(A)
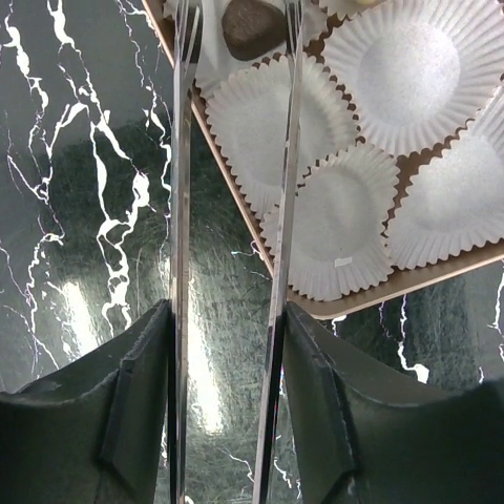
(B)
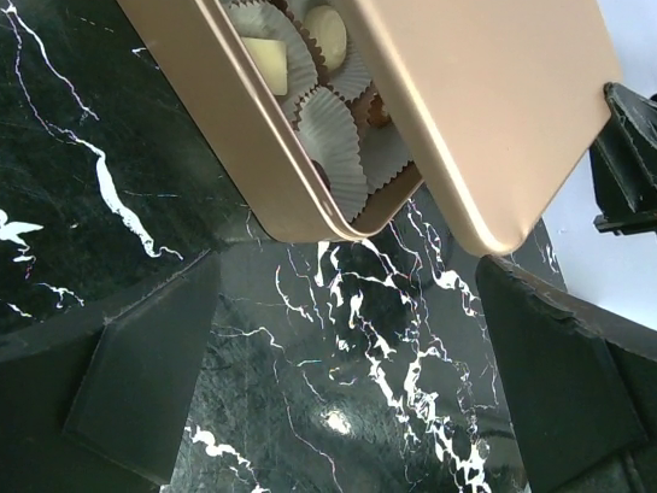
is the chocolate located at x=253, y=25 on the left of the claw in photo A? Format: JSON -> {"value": false}
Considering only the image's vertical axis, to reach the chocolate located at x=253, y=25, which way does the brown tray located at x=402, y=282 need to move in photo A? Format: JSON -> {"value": "up"}
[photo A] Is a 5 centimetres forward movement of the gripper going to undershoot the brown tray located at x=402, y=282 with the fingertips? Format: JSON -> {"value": false}
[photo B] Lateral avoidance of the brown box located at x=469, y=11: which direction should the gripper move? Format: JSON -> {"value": "left"}
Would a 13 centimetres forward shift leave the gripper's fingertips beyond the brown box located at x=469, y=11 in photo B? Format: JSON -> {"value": true}
